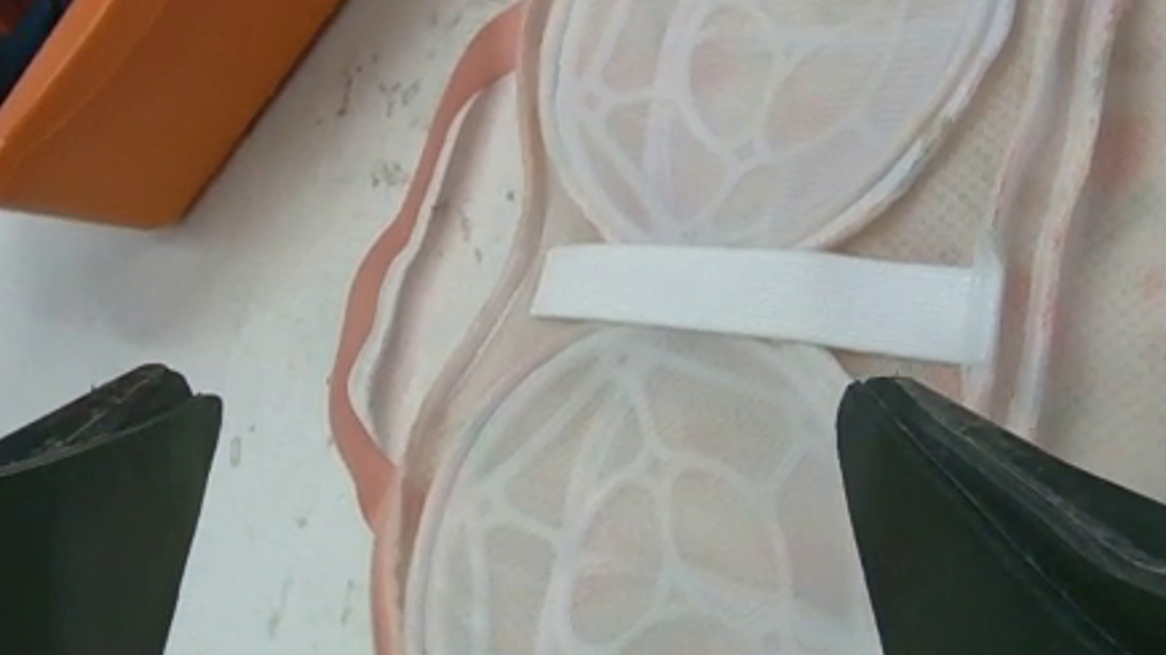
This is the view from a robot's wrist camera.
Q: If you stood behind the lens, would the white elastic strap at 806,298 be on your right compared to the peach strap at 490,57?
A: yes
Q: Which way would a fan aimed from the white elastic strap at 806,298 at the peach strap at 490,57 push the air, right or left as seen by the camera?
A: left
